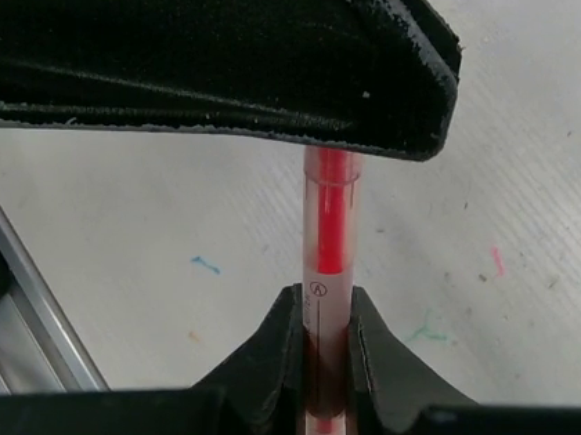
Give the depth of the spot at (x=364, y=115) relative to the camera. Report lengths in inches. 2.9
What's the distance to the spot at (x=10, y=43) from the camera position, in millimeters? 75
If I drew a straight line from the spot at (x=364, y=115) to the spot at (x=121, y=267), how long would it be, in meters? 0.242
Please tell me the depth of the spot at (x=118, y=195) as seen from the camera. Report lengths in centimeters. 29.2
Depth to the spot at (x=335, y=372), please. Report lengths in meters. 0.114
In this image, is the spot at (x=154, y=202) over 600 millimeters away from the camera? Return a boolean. false
